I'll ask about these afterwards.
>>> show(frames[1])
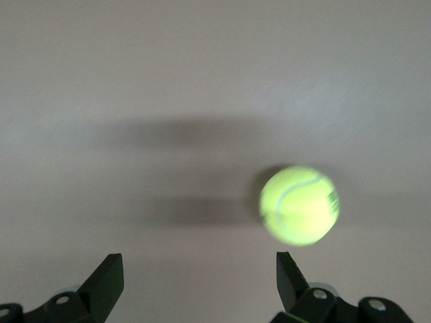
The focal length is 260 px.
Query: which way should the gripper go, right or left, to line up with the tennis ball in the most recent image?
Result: right
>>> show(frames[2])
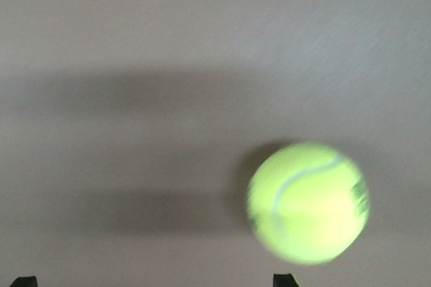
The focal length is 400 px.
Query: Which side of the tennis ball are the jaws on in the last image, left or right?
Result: left
